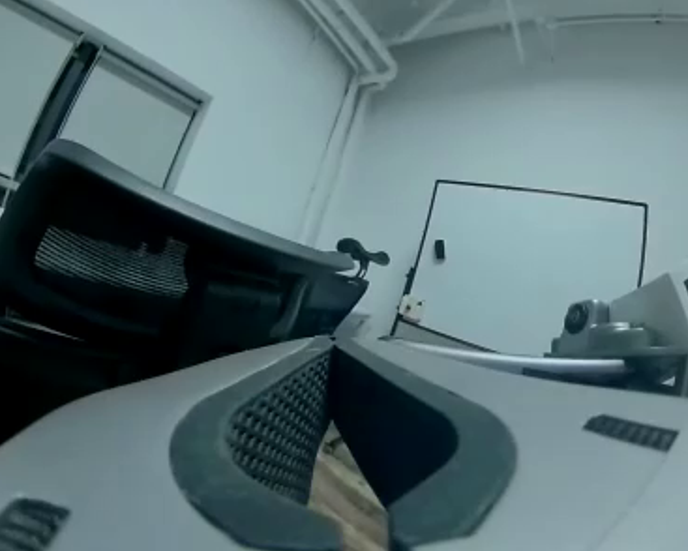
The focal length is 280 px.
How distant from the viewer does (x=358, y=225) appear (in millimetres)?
2248

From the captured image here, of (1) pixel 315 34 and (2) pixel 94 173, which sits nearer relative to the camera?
(2) pixel 94 173

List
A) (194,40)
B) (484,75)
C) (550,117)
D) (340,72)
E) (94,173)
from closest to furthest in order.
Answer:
(94,173), (194,40), (550,117), (484,75), (340,72)

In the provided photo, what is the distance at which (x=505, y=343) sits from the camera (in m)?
1.38

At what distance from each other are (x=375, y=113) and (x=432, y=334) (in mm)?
1939

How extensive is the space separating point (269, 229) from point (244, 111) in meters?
0.84

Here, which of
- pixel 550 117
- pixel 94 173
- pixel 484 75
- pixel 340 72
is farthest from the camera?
pixel 340 72

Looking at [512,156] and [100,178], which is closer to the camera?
[100,178]

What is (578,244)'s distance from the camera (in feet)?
4.01

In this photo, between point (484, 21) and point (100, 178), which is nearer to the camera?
point (100, 178)

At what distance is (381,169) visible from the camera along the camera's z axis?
7.230ft

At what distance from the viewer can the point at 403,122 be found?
2.14 m

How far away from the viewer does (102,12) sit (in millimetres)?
726

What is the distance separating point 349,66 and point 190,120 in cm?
153.3

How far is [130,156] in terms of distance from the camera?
4.200ft

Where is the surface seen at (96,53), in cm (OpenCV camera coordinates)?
(-134.5, -109.7, 89.3)

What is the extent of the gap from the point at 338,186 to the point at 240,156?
0.92m

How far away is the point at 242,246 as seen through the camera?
0.16 meters

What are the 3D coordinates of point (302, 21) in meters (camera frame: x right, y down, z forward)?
(-0.304, -1.917, 1.598)

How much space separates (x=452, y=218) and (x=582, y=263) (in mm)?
724

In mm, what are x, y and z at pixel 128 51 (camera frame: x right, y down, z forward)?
(-1158, -1113, 953)

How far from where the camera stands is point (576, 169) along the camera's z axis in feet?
4.75

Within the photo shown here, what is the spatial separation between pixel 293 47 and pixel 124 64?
1195mm
